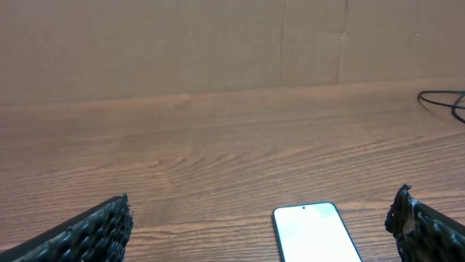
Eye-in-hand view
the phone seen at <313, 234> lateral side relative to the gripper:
Right.
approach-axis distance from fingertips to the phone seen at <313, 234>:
11.8 cm.
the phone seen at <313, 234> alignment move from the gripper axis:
Right: 6.3 cm / down: 15.4 cm.
